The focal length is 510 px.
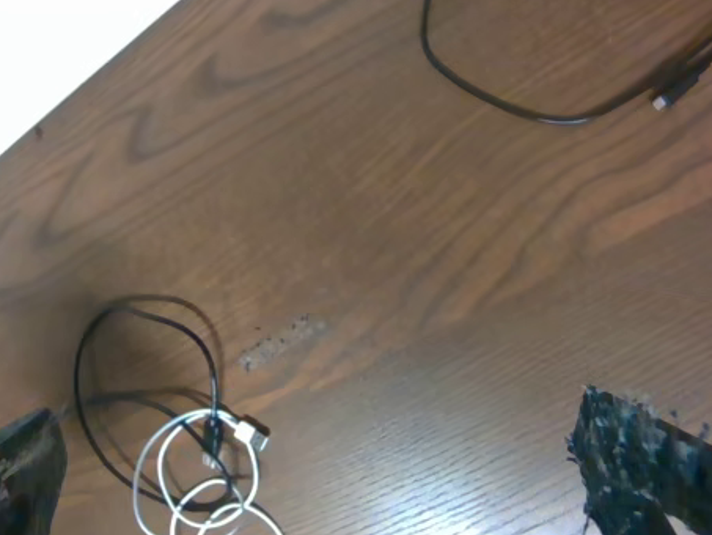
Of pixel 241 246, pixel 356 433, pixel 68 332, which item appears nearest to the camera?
pixel 356 433

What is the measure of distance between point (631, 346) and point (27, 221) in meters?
0.534

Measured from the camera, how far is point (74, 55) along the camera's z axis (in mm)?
430

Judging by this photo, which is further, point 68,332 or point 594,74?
point 68,332

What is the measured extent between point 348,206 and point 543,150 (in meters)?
0.141

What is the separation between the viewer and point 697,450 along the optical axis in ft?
0.231

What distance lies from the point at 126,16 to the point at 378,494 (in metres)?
0.446

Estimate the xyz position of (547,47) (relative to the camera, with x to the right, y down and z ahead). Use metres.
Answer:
(0.129, -0.149, 0.358)

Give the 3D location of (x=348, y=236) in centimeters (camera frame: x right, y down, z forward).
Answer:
(-0.7, -2.3, 39.4)

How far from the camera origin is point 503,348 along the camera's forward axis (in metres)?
0.364

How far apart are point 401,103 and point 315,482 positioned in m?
0.299

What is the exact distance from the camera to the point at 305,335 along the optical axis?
403 mm

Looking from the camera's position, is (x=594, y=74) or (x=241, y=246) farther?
(x=241, y=246)

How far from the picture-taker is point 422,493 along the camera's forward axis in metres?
0.378

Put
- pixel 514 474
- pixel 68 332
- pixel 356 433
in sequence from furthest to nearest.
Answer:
pixel 68 332, pixel 356 433, pixel 514 474

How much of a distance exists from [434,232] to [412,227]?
0.054 feet

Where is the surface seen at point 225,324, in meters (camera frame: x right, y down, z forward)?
(-0.111, 0.049, 0.422)

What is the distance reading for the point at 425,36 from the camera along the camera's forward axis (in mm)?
378

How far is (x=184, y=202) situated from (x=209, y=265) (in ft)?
0.199

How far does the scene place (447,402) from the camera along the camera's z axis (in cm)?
37.4

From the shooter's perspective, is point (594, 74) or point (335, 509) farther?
point (335, 509)

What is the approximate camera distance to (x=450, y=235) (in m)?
0.375

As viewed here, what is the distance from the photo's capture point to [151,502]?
1.448 feet
